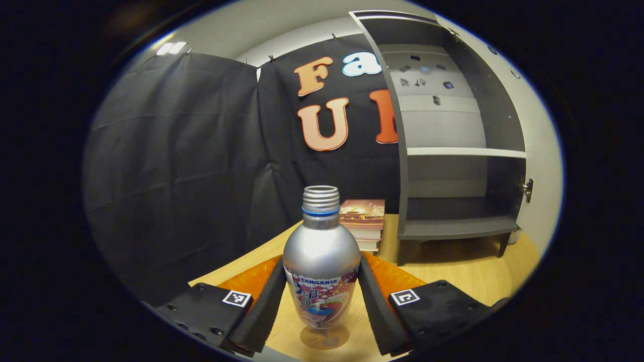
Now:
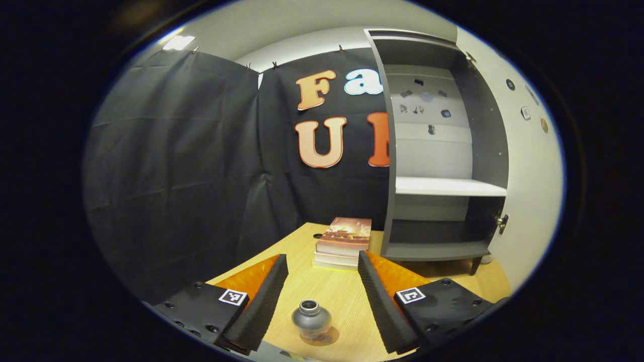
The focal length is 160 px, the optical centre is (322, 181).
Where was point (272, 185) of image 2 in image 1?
[279, 173]
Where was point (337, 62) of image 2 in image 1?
[332, 48]
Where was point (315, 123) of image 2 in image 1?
[317, 107]
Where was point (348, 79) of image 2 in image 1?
[345, 63]
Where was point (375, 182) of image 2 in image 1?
[384, 160]
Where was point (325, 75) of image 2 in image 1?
[322, 62]
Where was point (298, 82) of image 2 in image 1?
[296, 71]
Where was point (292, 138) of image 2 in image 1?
[295, 124]
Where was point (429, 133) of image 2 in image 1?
[435, 104]
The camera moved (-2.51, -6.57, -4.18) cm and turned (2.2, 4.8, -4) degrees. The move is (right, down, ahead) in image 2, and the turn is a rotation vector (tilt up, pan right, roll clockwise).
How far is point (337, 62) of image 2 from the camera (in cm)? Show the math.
In image 1: (332, 48)
Lens distortion: too large to triangulate
Depth: about 76.4 cm
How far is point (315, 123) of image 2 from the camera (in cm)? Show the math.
In image 1: (317, 107)
Lens distortion: too large to triangulate
Depth: about 85.4 cm
